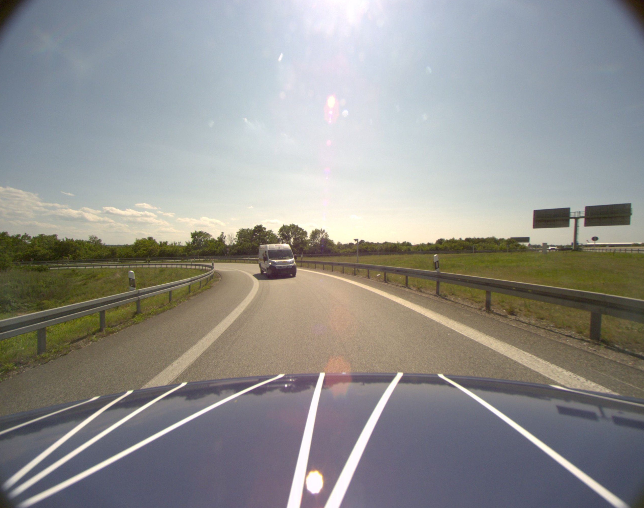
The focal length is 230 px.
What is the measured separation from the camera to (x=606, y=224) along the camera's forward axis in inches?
1843

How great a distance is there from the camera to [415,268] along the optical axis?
62.0 feet

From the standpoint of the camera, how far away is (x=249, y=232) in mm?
73741

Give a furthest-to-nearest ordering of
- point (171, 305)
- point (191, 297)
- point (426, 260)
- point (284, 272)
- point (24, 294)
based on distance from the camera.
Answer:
point (24, 294)
point (426, 260)
point (284, 272)
point (191, 297)
point (171, 305)

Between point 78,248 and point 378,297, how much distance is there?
104302 mm

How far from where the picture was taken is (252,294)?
10266 mm

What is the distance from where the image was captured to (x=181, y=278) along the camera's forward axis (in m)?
22.3

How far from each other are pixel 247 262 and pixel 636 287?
41895mm

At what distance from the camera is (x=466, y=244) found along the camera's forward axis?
60395mm

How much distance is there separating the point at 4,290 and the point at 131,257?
140ft

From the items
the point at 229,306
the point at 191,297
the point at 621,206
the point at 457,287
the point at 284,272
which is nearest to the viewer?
the point at 457,287

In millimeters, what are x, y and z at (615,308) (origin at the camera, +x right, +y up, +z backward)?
(6953, -1297, -5403)

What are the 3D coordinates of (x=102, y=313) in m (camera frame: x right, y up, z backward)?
(-5.21, -1.42, -5.46)

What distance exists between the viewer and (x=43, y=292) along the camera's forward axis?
3282 centimetres

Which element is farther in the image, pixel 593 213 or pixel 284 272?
pixel 593 213

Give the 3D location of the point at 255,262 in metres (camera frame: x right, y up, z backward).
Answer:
(-12.51, -1.52, -42.98)

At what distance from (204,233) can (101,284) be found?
4349cm

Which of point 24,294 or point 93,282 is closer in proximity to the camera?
point 24,294

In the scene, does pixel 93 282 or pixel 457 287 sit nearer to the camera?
pixel 457 287

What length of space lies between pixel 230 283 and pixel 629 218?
7321 centimetres

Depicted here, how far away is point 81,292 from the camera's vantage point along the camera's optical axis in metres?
33.6

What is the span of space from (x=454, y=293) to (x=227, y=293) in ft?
31.8

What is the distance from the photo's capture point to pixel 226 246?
66.8 m
